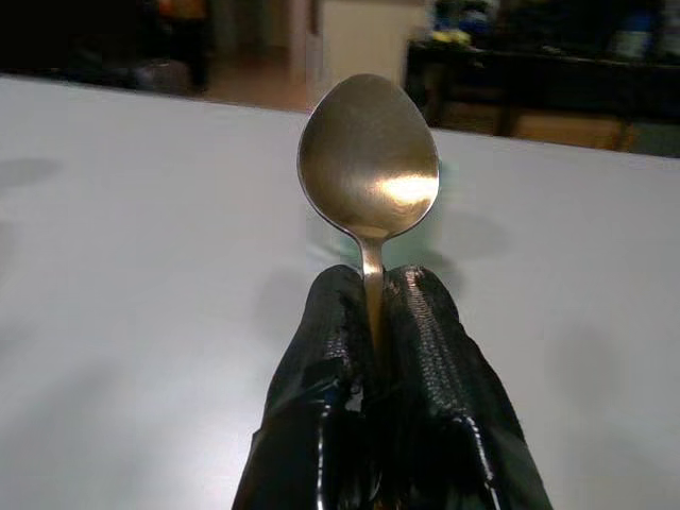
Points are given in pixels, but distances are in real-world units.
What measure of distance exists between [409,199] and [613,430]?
188 millimetres

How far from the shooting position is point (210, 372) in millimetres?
242

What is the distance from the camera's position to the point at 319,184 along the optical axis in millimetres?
125

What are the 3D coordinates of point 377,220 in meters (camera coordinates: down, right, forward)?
(-0.009, 0.011, 0.125)

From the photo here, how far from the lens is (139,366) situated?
243mm

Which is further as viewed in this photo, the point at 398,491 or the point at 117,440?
the point at 117,440

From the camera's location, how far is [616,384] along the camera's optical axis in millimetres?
248

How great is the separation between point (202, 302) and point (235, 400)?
0.09m

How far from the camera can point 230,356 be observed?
0.25 metres

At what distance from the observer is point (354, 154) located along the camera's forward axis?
128mm

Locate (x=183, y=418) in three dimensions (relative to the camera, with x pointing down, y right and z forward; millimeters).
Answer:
(84, -79, 216)

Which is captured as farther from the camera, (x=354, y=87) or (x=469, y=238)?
(x=469, y=238)

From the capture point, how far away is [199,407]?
8.73 inches

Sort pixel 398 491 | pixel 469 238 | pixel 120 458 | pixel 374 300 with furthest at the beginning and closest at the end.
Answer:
pixel 469 238
pixel 120 458
pixel 374 300
pixel 398 491

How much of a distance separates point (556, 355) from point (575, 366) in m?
0.01

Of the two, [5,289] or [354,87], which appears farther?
[5,289]

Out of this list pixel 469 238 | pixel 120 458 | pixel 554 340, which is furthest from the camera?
pixel 469 238

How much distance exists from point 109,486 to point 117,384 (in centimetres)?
5.9

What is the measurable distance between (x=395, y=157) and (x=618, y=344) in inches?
9.27

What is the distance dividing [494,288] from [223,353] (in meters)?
0.20

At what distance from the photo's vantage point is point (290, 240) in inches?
14.23

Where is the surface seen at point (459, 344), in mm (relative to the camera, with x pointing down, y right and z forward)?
(15, 19, 70)

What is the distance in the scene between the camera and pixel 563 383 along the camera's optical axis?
0.25 m
